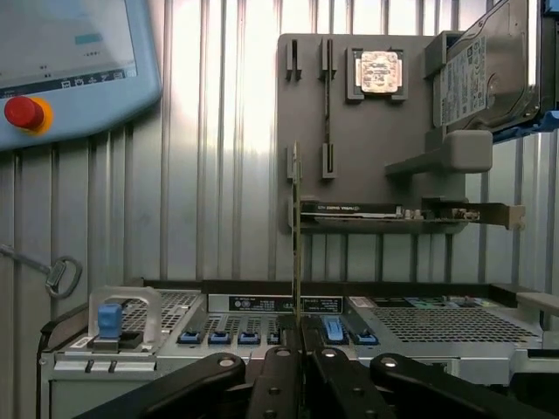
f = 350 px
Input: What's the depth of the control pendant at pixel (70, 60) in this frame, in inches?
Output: 13.2in from the camera.
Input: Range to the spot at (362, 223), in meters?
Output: Maybe 0.377m.
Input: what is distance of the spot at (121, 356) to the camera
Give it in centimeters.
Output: About 21.2cm.
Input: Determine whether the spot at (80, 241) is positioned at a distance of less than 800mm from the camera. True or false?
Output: True
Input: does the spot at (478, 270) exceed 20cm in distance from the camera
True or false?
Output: True
